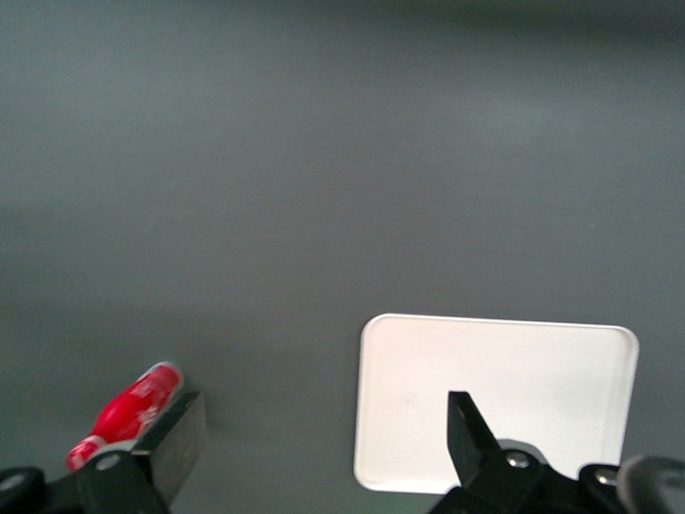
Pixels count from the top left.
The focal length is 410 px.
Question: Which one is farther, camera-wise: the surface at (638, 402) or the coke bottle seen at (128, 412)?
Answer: the surface at (638, 402)

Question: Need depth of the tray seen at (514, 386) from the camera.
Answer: about 583 millimetres

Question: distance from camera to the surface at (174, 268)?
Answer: about 561 millimetres

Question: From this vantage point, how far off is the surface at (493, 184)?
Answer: about 547 millimetres

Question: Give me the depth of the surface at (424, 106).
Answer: about 533 millimetres

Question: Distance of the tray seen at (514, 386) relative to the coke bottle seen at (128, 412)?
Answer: about 501 millimetres

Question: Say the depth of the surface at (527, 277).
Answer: about 565 millimetres

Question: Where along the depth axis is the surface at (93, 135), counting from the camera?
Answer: about 536 millimetres

